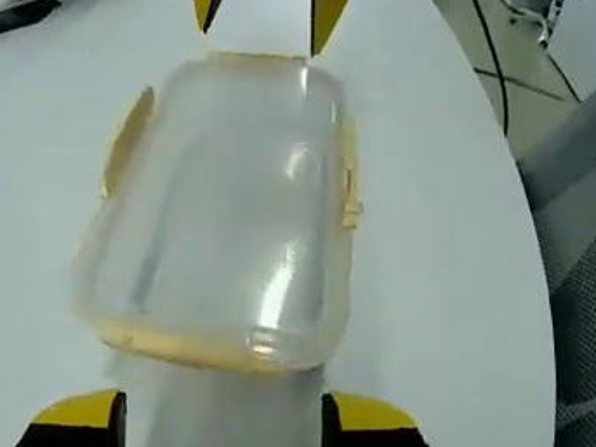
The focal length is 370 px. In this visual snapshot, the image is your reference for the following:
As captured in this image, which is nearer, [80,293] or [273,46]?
[80,293]

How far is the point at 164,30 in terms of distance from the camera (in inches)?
14.56

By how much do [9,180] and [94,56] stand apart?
18.7 cm

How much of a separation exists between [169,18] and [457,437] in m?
0.502

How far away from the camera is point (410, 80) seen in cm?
34.0

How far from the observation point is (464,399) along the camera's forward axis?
182mm

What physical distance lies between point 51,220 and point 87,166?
0.176 ft

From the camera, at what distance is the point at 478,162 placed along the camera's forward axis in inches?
11.25

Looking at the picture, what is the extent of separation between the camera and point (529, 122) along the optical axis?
172.5 centimetres

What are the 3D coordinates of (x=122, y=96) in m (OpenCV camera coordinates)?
(-0.158, -0.119, 0.297)

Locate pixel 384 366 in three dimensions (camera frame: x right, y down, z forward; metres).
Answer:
(0.051, 0.078, 0.191)

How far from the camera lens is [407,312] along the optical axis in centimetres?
20.9

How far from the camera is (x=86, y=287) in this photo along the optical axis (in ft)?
0.617

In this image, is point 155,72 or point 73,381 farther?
point 155,72

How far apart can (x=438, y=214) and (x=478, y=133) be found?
11.9 centimetres

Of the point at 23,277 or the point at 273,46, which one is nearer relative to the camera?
the point at 23,277

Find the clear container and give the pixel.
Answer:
[223,213]

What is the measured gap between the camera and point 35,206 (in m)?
0.224
